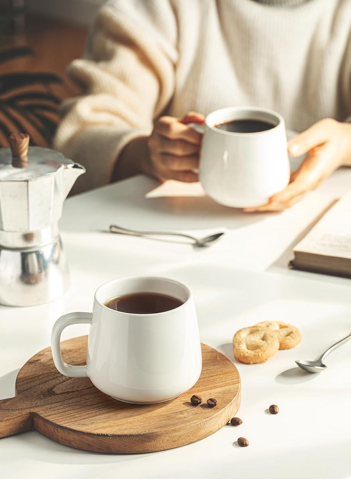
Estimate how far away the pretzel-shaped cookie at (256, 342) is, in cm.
112.1
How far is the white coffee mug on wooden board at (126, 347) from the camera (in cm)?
101.2
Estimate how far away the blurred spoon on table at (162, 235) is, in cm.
140.4
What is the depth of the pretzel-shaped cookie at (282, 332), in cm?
115.0
